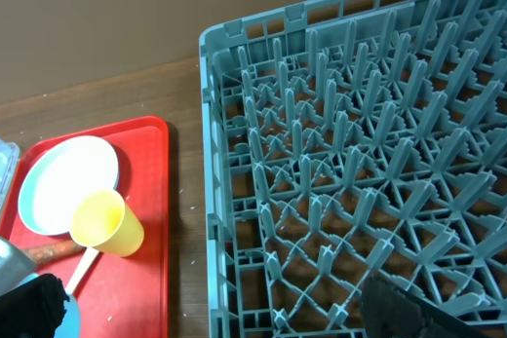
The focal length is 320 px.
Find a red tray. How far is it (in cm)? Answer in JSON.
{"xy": [121, 292], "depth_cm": 42.1}
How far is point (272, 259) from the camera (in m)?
0.306
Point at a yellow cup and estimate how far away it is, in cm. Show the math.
Pixel: (108, 217)
Edges: (75, 211), (143, 231)
Apparent size = sqrt((143 - 75)^2 + (231 - 211)^2) = 71 px
Physical size: about 9.2 cm
Distance = focal length * physical size / apparent size = 320 * 9.2 / 71 = 41.5 cm
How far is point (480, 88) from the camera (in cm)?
41.3
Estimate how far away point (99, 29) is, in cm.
57.8
